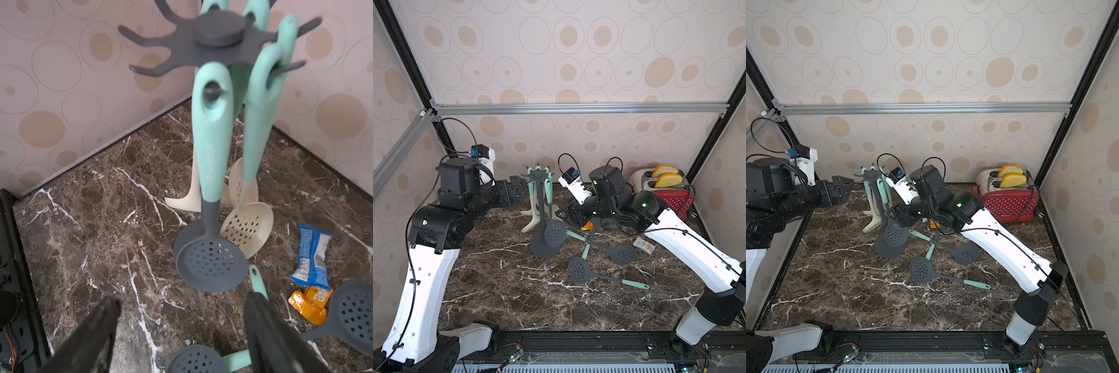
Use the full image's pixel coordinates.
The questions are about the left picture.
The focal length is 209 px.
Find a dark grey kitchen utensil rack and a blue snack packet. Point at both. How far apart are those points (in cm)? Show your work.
Dark grey kitchen utensil rack: at (220, 30), depth ≈ 10.4 cm
Blue snack packet: at (311, 255), depth ≈ 40.3 cm
Difference across the image ≈ 30.5 cm
Depth difference = 40.3 - 10.4 = 29.9 cm
Straight-line distance = √(difference across the image² + depth difference²) = √(30.5² + 29.9²) = 42.7 cm
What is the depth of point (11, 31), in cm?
40.2
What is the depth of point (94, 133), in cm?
64.8
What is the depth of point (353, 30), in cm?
38.4
